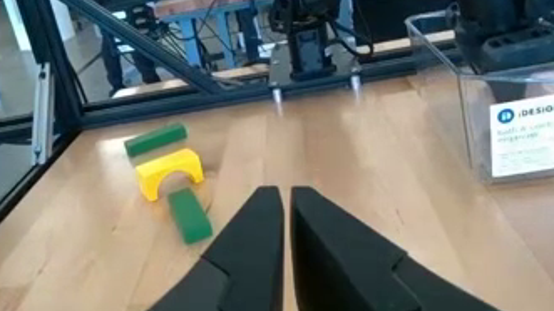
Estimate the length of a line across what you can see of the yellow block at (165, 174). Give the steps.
Physical size ≈ 6.4 cm
Endpoints: (139, 185), (200, 162)
Size in pixels = √((200 − 139)² + (185 − 162)²) = 65 px
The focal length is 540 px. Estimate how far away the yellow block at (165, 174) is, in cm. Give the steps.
Distance = focal length × physical size / size in pixels = 540 × 6.4 / 65 = 53.2 cm
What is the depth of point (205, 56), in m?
2.04
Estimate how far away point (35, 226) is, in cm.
52.9
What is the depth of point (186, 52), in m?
2.04
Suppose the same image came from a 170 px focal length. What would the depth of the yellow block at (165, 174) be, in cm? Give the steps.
Distance = focal length × physical size / size in pixels = 170 × 6.4 / 65 = 16.7 cm
